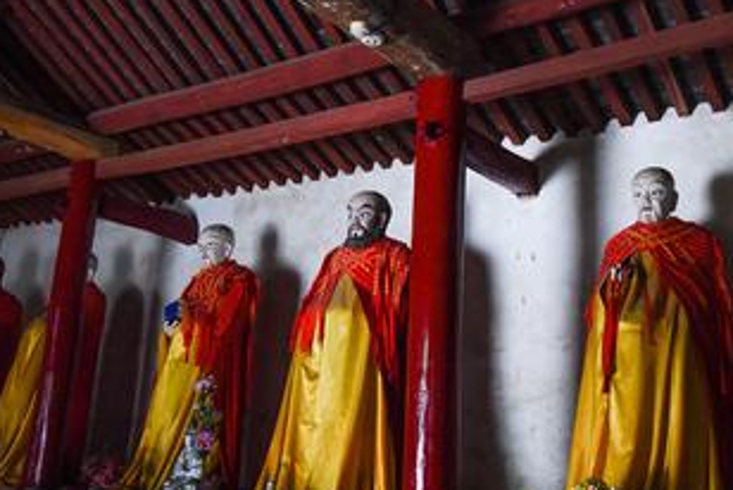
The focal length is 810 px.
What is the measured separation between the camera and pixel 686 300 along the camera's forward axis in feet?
13.3

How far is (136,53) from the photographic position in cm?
646

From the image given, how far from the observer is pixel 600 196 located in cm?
535

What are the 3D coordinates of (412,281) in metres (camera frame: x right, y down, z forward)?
(0.26, 0.20, 4.38)

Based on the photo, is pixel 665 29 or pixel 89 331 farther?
pixel 89 331

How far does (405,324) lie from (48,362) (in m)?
3.03

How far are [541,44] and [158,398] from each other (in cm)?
375

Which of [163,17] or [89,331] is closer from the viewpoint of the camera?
[163,17]

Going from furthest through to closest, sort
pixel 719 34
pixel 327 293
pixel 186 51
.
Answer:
pixel 186 51 > pixel 327 293 > pixel 719 34

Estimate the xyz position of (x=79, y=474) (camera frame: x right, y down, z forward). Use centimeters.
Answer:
(-234, 189, 698)

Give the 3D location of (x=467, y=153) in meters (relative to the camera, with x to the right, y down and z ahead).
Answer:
(0.62, -0.56, 4.86)

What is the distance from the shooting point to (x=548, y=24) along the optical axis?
4753mm

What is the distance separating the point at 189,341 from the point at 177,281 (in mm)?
1713

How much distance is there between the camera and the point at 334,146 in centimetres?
649

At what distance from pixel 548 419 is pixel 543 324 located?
63cm

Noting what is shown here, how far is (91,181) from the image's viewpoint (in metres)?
6.86

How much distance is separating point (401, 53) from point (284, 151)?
2.63m

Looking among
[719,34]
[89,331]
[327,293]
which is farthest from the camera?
[89,331]

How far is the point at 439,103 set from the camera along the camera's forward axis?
14.8ft

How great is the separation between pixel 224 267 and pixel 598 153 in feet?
9.79

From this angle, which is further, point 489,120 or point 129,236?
point 129,236

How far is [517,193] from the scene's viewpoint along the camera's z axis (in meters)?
5.70

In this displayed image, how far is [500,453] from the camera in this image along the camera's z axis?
17.8ft
